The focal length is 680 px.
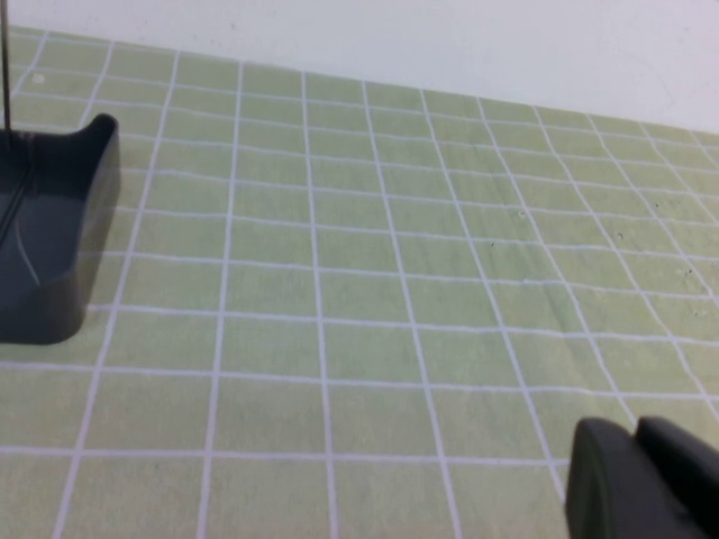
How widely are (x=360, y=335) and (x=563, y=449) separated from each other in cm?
11.9

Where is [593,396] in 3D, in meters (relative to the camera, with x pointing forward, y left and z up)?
(0.376, -0.130, -0.062)

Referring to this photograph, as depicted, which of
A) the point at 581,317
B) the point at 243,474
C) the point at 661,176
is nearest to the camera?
the point at 243,474

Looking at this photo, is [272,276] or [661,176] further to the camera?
[661,176]

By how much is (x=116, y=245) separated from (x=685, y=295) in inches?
14.65

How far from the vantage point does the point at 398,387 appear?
13.78 inches

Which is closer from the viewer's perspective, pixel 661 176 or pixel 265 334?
pixel 265 334

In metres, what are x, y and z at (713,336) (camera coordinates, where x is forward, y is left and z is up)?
(0.442, -0.229, -0.033)

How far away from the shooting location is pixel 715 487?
9.1 centimetres

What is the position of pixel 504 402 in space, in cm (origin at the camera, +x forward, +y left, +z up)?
(35.8, -7.8, -6.2)

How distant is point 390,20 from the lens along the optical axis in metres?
0.588

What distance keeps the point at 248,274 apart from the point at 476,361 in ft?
0.453

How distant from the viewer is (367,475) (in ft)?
1.006

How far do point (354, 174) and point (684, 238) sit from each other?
26.0 centimetres

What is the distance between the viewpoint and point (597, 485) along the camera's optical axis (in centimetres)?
9.6

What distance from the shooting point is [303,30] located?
58.7 centimetres

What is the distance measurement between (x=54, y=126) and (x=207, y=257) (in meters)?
0.163

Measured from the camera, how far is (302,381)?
13.39 inches

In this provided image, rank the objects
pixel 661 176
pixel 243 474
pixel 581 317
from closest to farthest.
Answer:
1. pixel 243 474
2. pixel 581 317
3. pixel 661 176

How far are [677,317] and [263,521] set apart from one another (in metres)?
0.310

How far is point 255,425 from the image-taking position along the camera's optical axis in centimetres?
31.4

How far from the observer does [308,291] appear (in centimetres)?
39.1

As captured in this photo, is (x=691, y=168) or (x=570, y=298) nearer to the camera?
(x=570, y=298)
